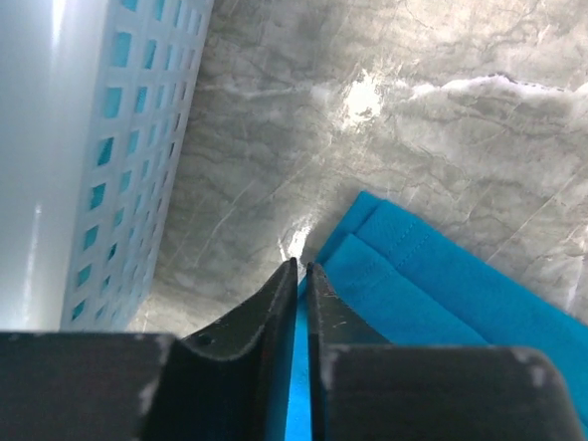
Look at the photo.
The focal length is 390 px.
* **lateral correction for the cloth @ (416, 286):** 4 centimeters to the right
